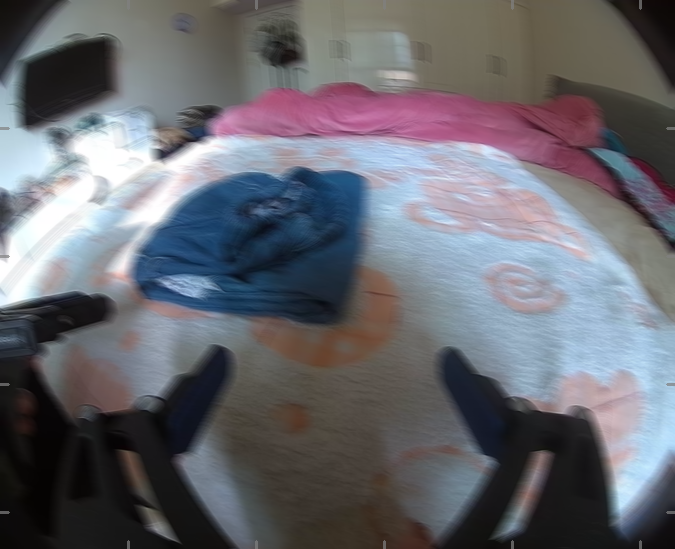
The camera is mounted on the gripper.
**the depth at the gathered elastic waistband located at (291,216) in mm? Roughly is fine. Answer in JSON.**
{"answer_mm": 204}

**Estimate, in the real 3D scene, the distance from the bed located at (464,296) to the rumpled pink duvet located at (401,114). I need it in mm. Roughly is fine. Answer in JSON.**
{"answer_mm": 718}

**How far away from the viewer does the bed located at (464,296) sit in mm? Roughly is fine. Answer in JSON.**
{"answer_mm": 167}

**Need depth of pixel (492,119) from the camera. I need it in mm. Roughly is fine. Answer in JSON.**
{"answer_mm": 627}

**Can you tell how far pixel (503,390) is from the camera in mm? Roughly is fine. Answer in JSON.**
{"answer_mm": 105}

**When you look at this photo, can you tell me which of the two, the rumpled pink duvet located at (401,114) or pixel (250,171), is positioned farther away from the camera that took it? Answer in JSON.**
{"answer": "rumpled pink duvet located at (401,114)"}

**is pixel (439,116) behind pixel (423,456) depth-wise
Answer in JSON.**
{"answer": true}

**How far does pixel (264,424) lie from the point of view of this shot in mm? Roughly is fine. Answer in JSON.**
{"answer_mm": 109}

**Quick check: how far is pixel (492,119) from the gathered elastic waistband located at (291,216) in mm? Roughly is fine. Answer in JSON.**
{"answer_mm": 850}

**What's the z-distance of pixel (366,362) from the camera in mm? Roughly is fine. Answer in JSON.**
{"answer_mm": 135}

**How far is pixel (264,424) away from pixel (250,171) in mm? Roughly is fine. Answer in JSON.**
{"answer_mm": 450}

